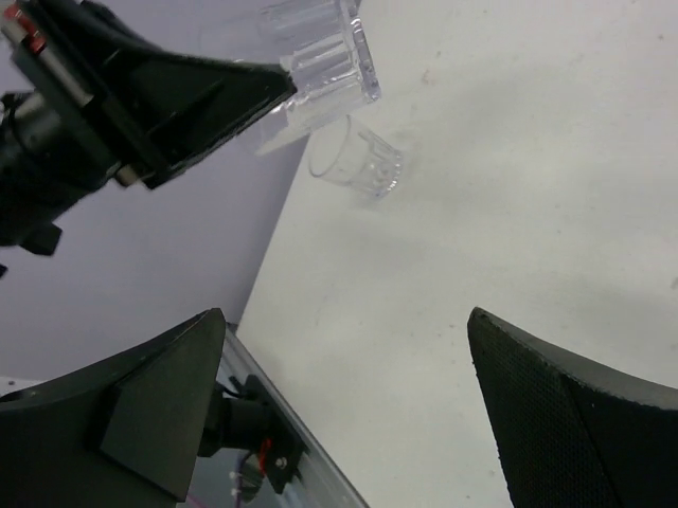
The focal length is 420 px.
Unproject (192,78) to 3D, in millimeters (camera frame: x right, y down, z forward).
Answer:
(-72, -84, 191)

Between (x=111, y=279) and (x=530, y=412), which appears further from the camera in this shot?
(x=111, y=279)

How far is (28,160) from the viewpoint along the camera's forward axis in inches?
8.65

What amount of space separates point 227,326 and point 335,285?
367 mm

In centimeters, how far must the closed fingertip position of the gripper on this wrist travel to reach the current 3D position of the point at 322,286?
43.4

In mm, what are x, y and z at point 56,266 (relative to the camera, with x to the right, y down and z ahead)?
(-468, 9, 664)

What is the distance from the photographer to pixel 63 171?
227 mm

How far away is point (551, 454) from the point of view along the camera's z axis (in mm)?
89

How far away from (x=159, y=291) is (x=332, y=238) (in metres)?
0.362

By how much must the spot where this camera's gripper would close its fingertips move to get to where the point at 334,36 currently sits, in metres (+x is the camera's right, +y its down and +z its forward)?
(-0.006, -0.148, 0.090)

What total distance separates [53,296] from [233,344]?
0.301 m

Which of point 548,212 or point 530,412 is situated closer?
point 530,412

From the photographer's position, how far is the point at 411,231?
46.1 centimetres

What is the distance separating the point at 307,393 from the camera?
53.3cm

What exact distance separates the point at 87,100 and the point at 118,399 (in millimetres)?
168

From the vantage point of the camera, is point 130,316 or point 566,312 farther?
point 130,316

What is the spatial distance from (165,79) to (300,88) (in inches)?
2.98

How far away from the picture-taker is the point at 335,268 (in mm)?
568

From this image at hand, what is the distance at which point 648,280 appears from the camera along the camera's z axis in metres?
0.257

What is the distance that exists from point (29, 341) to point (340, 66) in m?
0.707

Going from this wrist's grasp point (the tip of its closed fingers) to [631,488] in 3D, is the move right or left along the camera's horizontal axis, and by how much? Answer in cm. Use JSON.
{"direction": "right", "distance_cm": 4.7}

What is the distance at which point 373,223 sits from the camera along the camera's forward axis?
20.71 inches

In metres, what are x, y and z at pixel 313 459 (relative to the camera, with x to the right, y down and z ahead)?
(-0.040, 0.230, 0.479)

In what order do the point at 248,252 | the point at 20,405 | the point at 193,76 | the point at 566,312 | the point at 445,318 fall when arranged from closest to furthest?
the point at 20,405, the point at 193,76, the point at 566,312, the point at 445,318, the point at 248,252

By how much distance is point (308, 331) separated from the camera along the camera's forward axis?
576 millimetres

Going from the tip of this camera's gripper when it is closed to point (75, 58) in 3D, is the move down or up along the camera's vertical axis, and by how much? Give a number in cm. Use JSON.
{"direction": "up", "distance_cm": 11.0}

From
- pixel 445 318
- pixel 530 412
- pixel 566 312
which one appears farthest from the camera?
pixel 445 318
